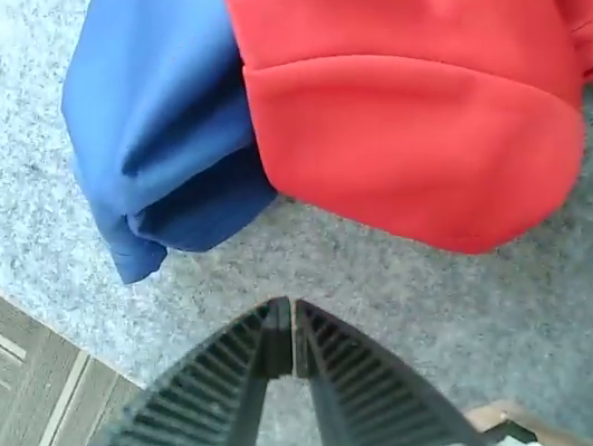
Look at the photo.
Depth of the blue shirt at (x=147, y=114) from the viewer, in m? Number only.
0.134
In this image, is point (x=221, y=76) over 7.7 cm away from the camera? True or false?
true
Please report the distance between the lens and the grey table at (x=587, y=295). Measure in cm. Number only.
21.1
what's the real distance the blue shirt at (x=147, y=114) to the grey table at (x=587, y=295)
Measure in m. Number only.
0.190
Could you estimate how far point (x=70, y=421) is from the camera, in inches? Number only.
47.0
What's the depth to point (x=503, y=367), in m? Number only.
0.220
